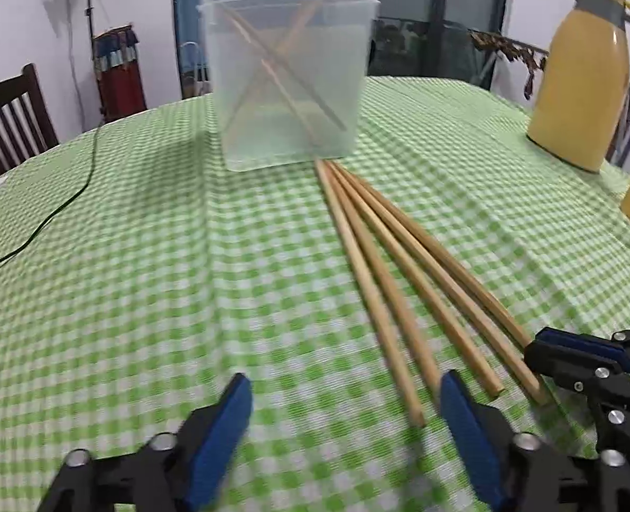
Depth estimate for the point at (x=438, y=103), please. (in cm) No need to be exact.
48
Depth estimate for the point at (x=263, y=438), please. (in cm) No need to be exact.
12
Depth estimate for the point at (x=422, y=131), please. (in cm) No need to be exact.
37
Depth estimate for the point at (x=342, y=464), please. (in cm) No need to be exact.
11
